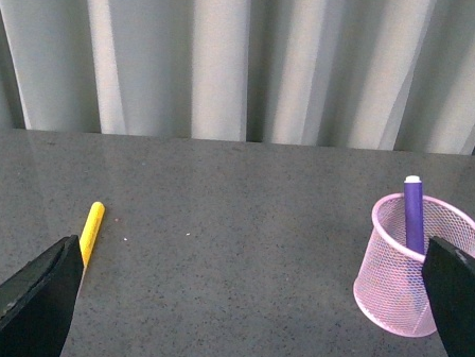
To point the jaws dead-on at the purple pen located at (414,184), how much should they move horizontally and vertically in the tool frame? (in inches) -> To line the gripper up with the purple pen located at (414,184) in its own frame, it should move 6.7 inches right and 5.1 inches down.
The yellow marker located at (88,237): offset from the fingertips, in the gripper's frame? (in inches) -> In the end effector's own frame, reaching the yellow marker located at (88,237) takes a move of 5.4 inches left, 8.6 inches down and 10.6 inches forward.
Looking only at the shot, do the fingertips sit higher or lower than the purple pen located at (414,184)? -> The fingertips are lower in the shot.
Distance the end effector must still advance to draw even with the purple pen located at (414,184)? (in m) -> Only counting the approach direction, the purple pen located at (414,184) is forward of the fingertip plane by 0.232 metres.
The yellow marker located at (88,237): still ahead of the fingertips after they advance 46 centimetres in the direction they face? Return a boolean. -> false
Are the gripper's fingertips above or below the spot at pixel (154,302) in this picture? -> In the picture, the gripper's fingertips are above the spot at pixel (154,302).
